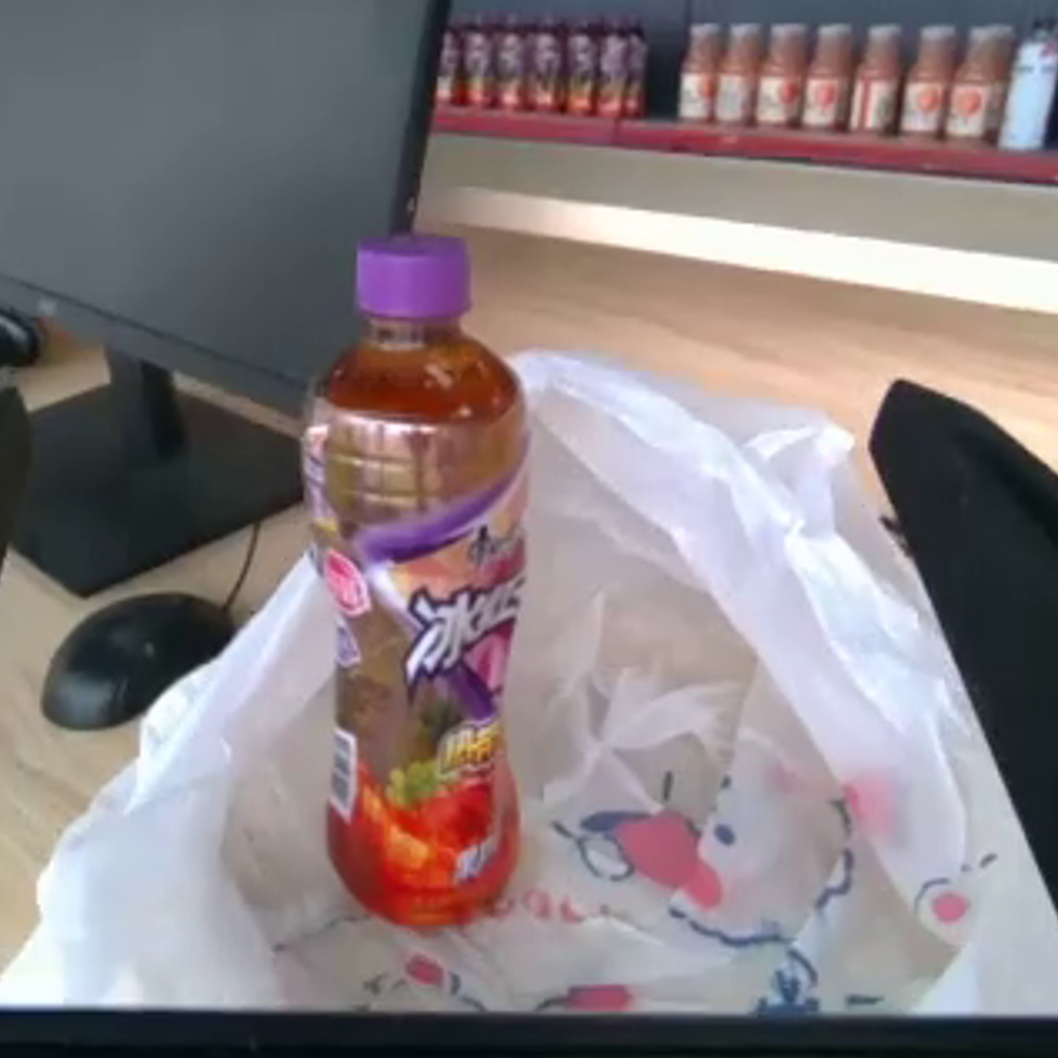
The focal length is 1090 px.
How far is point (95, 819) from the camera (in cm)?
33.3
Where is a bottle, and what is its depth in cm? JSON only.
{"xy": [418, 408], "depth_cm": 27.6}
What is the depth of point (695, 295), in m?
0.591
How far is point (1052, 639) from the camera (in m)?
0.092
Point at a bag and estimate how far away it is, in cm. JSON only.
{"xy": [772, 866], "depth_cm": 36.2}
